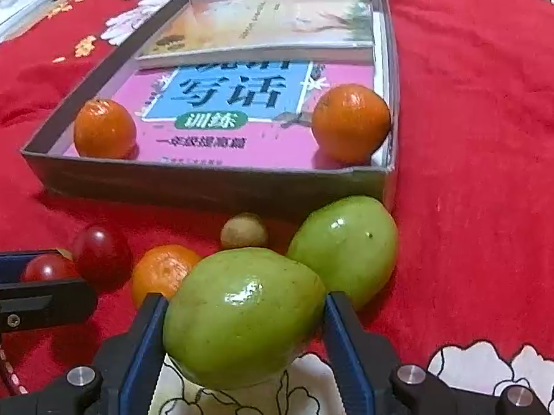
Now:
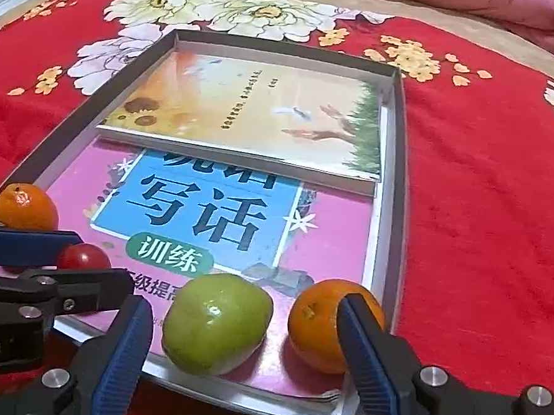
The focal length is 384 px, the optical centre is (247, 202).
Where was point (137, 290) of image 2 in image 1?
[187, 147]
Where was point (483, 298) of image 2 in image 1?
[483, 113]
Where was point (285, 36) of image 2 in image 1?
out of view
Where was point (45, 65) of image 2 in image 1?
[78, 38]
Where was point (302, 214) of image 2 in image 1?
[315, 78]
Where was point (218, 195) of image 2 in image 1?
[244, 79]
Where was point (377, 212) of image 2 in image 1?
[377, 69]
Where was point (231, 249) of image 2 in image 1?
[261, 108]
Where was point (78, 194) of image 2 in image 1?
[128, 105]
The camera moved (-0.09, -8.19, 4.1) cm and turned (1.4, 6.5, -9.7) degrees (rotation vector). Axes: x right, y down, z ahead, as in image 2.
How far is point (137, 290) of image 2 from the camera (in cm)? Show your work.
Same point in image 1: (187, 147)
Lens distortion: too large to triangulate
Estimated depth ~ 18.9 cm
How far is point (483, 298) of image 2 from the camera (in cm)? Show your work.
Same point in image 1: (483, 113)
Lens distortion: too large to triangulate
Estimated depth ~ 18.3 cm
